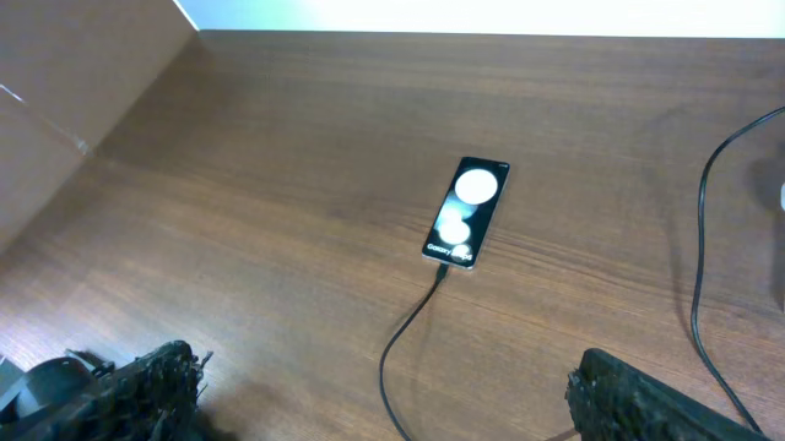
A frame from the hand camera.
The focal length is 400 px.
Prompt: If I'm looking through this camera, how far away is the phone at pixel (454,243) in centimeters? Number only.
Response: 52

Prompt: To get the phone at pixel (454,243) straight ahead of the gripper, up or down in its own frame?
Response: down

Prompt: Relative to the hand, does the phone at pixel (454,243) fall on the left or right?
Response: right

